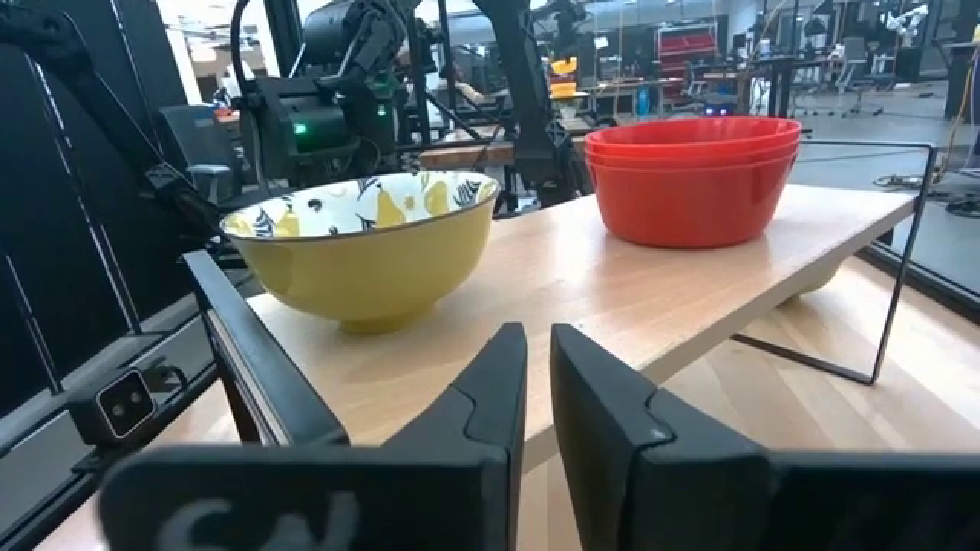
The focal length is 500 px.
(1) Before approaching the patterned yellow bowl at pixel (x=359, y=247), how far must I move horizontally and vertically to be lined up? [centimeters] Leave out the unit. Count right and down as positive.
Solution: -5.5, -0.6
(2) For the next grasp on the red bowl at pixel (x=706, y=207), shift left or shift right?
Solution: right
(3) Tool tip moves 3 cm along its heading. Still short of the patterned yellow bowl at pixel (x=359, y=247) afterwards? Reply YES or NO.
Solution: YES.
